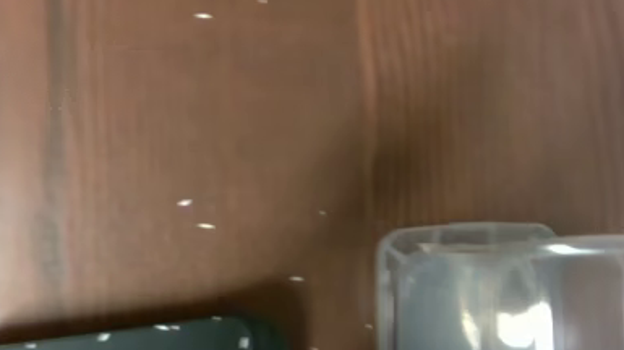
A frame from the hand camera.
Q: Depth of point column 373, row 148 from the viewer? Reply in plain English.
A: It's roughly 35.8 centimetres from the lens.
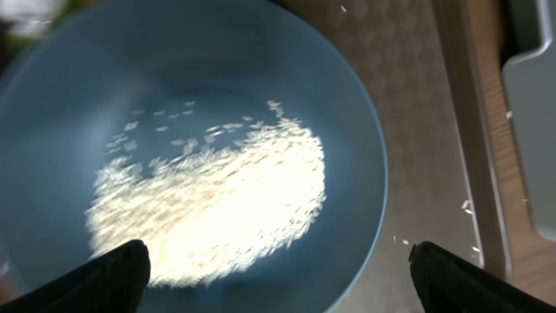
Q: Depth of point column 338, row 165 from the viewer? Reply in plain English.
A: It's roughly 19.4 centimetres from the lens.
